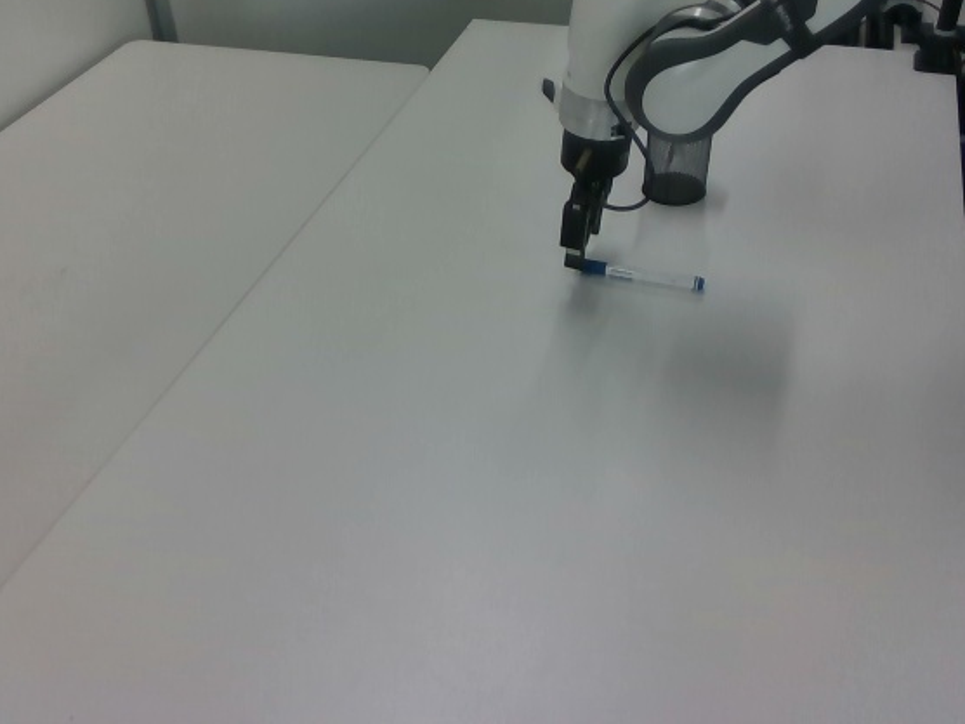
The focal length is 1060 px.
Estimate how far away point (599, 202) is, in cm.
117.2
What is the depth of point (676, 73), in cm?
94.4
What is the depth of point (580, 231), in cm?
115.2
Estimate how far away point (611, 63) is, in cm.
104.7
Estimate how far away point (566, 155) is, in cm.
114.7
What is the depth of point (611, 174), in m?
1.14
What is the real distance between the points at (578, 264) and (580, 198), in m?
0.09
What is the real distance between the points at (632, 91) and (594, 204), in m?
0.21
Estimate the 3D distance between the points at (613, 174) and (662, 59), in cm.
20.6
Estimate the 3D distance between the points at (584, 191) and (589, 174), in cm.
2.4
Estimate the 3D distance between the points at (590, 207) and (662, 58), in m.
0.25
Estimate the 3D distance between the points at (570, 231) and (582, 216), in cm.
2.8
